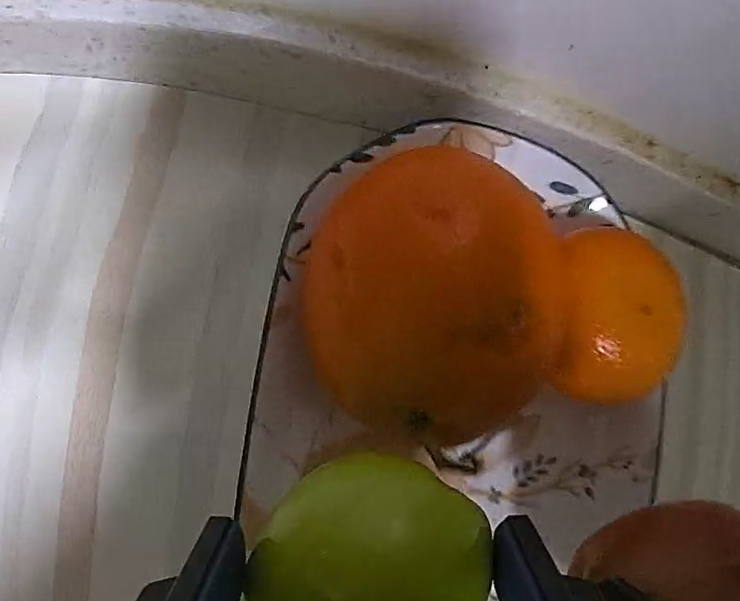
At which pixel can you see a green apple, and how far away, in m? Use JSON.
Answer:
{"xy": [367, 590], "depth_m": 0.095}

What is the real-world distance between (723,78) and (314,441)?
200mm

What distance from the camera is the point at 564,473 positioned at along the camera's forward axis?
0.218m

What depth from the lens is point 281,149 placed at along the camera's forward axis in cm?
21.8

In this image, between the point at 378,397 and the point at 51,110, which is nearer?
the point at 378,397

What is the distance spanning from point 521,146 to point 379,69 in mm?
66

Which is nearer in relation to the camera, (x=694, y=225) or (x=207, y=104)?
(x=207, y=104)

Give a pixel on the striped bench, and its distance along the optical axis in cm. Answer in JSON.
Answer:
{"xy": [7, 342], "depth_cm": 17.6}

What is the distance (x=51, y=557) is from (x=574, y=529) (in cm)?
20.4

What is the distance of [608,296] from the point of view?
18.6 cm

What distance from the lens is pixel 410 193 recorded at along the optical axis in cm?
15.1

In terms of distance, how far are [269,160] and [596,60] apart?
0.422 ft

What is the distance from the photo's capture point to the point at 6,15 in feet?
0.533

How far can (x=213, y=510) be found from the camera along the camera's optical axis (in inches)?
7.27

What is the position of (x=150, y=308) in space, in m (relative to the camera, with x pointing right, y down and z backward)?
(-0.077, 0.001, -0.193)

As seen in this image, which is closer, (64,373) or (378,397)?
(378,397)

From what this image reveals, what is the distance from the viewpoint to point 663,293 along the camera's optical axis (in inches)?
7.35

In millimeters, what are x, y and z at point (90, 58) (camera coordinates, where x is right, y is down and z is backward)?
(-107, -98, -191)

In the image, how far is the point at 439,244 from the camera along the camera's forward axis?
0.475 ft
